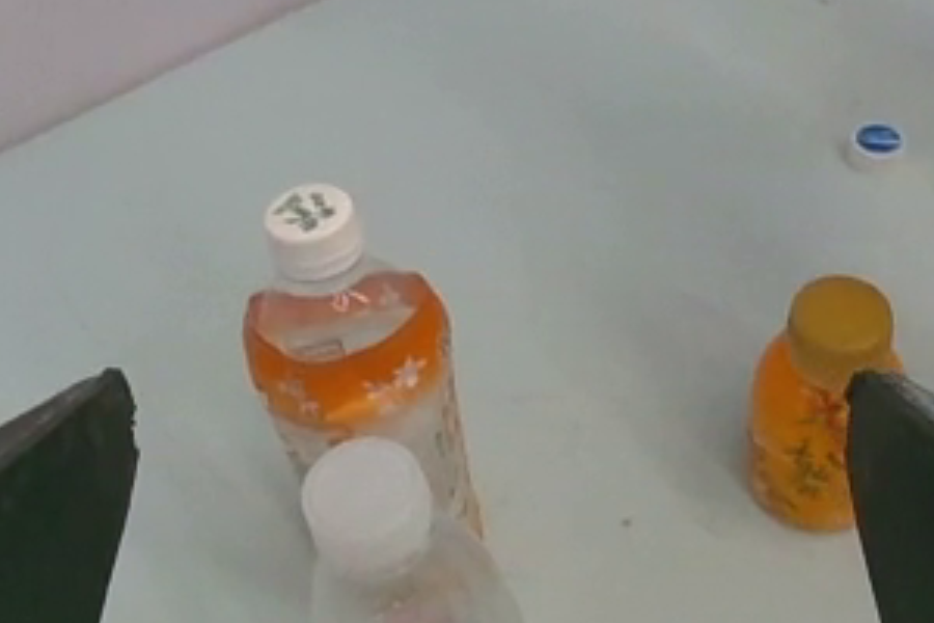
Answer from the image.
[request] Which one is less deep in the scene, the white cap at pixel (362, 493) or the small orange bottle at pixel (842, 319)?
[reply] The white cap.
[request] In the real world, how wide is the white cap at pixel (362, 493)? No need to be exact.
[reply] 3 cm.
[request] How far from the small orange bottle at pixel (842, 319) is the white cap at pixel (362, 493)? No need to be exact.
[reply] 23 cm.
